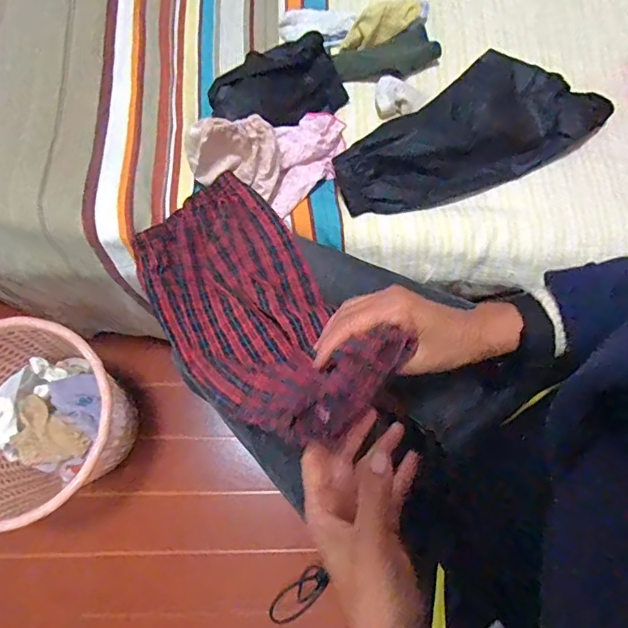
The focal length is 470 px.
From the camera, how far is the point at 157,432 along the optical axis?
0.866 meters

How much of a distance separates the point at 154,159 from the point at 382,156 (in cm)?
28.1

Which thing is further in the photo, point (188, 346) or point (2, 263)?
point (2, 263)

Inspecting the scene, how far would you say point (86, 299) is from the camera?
0.680m

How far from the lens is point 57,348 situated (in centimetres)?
74.6

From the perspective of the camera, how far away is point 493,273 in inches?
22.83

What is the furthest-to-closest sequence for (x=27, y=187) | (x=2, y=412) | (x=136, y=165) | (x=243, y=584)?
(x=243, y=584), (x=2, y=412), (x=136, y=165), (x=27, y=187)

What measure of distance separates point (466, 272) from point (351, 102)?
26.1 centimetres

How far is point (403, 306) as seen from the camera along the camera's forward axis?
36.6cm

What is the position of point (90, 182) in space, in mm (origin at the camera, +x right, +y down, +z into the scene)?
(-265, -156, 558)

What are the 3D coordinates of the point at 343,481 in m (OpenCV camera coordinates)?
(0.022, 0.126, 0.353)

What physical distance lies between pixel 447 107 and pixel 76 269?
0.483 meters

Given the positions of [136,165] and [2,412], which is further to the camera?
[2,412]

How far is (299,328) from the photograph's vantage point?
0.436 meters

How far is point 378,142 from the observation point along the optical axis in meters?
0.538

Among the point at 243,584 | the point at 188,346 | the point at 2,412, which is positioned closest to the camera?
the point at 188,346

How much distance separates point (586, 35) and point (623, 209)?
26.7cm

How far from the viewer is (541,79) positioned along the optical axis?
0.586m

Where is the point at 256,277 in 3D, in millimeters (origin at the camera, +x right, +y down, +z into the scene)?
(-58, -37, 475)

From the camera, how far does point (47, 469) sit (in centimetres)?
75.5

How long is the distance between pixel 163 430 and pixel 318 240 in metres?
0.523

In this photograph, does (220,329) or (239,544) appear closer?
(220,329)

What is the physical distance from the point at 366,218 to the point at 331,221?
0.041 metres
